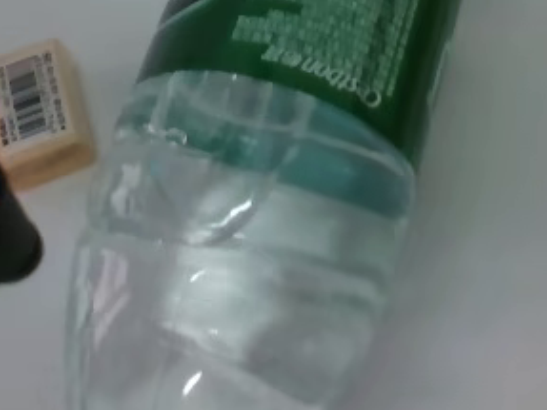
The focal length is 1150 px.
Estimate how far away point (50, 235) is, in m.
0.27
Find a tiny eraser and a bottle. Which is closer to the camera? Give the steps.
Tiny eraser: at (37, 123), depth ≈ 26.7 cm
Bottle: at (254, 187), depth ≈ 19.9 cm
Depths: 19.9 < 26.7
Closer: bottle
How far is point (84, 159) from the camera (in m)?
0.27
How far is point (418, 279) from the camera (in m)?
0.24
